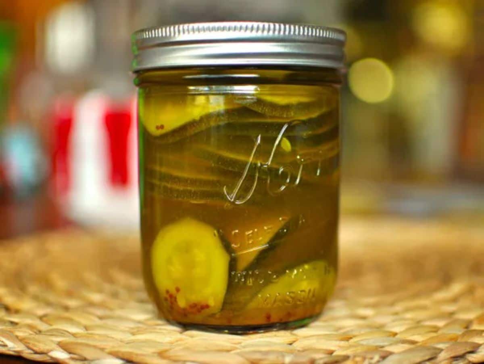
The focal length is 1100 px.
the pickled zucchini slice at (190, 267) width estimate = 1.3 inches
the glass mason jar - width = 3.2 inches
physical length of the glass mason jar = 5.0 inches
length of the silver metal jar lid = 3.4 inches
